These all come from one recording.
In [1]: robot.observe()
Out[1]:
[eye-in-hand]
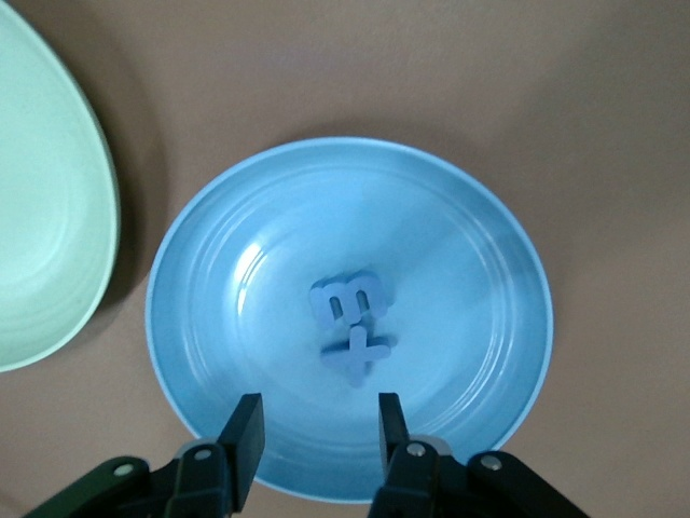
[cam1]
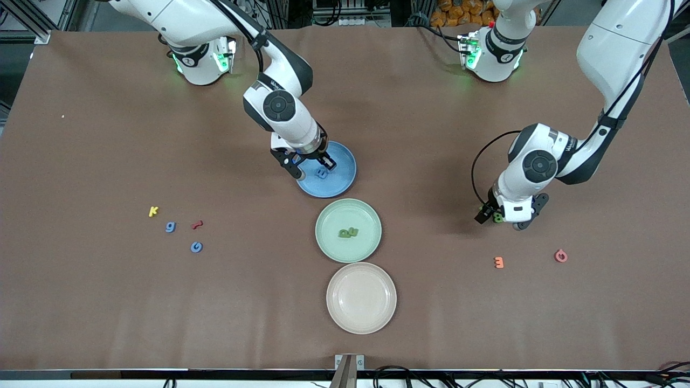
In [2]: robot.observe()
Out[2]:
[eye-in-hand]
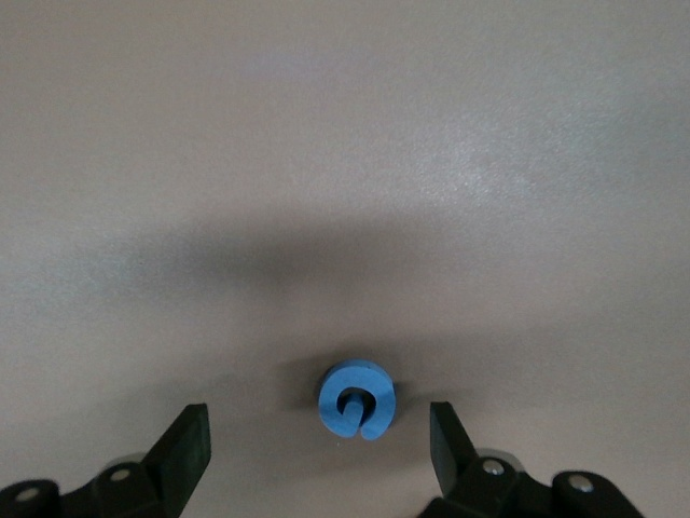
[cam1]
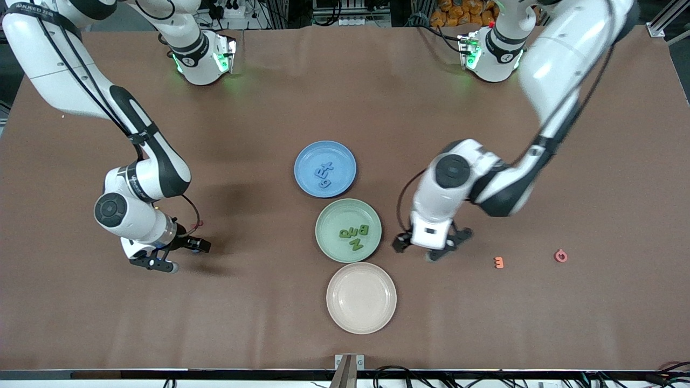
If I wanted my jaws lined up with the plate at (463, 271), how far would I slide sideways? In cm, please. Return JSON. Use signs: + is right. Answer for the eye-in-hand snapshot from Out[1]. {"right_cm": 6.9}
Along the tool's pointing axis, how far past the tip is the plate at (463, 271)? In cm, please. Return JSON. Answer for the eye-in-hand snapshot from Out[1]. {"estimate_cm": 4.9}
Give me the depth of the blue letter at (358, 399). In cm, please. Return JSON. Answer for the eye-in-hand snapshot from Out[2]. {"estimate_cm": 17.4}
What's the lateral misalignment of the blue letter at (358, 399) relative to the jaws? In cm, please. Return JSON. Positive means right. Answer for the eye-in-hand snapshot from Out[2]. {"right_cm": 1.6}
